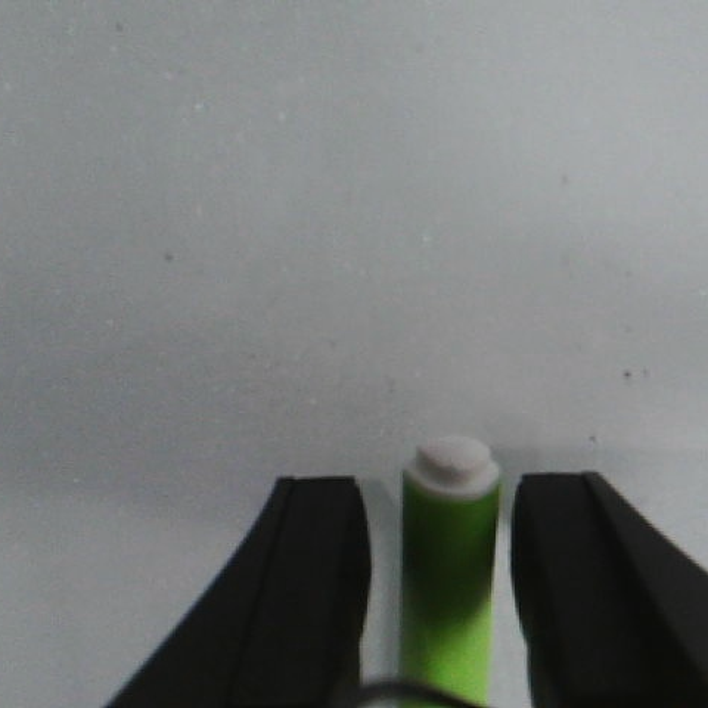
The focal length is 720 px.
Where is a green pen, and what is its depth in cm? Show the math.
Pixel: (450, 590)
Edges: (401, 570), (493, 571)
Size in pixels = sqrt((493 - 401)^2 + (571 - 570)^2) = 92 px
Physical size ≈ 1.5 cm
Distance = focal length * physical size / size in pixels = 720 * 1.5 / 92 = 11.7 cm
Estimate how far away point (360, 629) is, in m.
0.103
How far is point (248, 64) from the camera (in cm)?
10.7
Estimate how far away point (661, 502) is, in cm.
12.7
